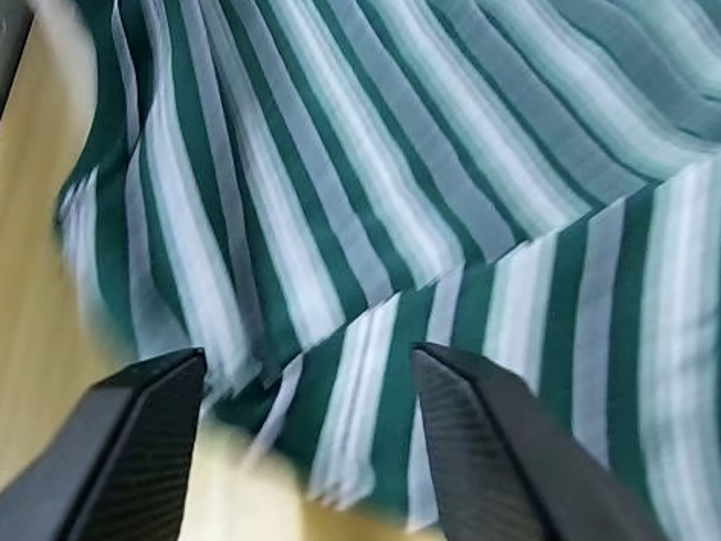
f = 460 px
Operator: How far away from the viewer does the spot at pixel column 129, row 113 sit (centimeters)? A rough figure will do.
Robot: 22
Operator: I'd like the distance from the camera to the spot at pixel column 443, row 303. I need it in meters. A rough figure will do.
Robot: 0.15
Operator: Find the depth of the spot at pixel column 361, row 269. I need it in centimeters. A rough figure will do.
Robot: 16
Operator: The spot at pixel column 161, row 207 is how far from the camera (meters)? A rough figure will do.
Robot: 0.19
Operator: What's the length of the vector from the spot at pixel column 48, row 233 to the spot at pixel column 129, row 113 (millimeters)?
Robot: 69
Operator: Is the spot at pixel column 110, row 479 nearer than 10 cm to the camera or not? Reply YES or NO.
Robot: YES
